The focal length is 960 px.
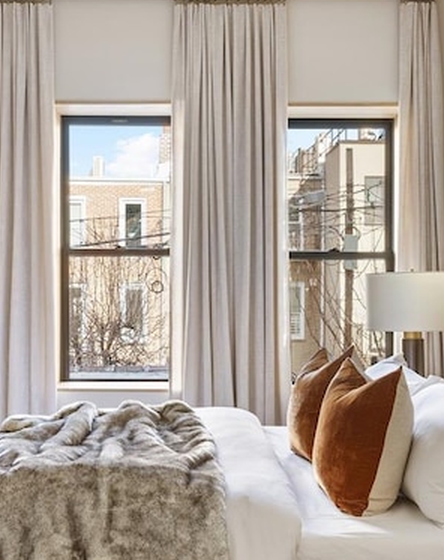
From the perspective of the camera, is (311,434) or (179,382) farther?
(179,382)

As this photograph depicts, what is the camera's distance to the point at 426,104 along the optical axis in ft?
17.2

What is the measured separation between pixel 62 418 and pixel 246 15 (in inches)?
112

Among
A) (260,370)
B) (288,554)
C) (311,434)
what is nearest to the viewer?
(288,554)

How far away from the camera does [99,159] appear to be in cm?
550

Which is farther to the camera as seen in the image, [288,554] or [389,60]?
[389,60]

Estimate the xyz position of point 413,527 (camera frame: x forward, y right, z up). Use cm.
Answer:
(237, 47, -62)

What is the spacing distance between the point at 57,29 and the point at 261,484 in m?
3.47

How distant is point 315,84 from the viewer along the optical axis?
17.3 feet

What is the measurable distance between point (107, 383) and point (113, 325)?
13.6 inches

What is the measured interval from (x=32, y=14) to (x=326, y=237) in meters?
1.99

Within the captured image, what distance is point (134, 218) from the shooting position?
5.46 m

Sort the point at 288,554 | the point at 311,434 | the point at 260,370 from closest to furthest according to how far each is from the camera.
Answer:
the point at 288,554
the point at 311,434
the point at 260,370

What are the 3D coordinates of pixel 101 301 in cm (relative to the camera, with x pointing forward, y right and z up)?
(540, -68, -12)

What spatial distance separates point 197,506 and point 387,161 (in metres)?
3.67

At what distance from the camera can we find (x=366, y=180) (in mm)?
5525

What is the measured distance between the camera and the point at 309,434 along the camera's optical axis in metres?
3.20

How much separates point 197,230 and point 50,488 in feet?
9.88

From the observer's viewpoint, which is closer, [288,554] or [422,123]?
[288,554]

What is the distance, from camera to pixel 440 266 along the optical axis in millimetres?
5155

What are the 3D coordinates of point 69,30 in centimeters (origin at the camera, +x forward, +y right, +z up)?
(521, -82, 132)

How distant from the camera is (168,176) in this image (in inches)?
216

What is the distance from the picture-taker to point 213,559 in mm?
2134
